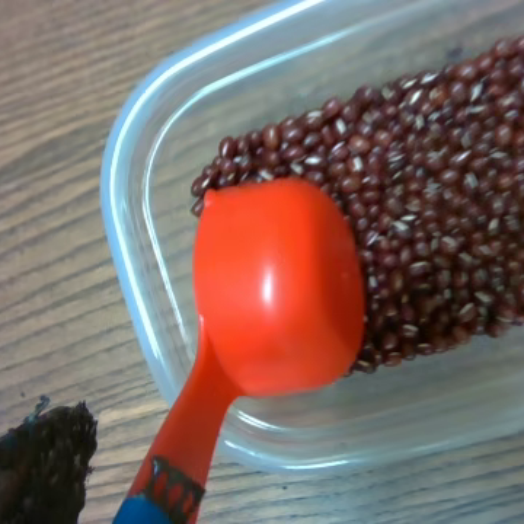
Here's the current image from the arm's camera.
Input: How far are the fingers' ends from the scoop? Roughly is fine. Tell me briefly.
Output: 0.03 m, roughly.
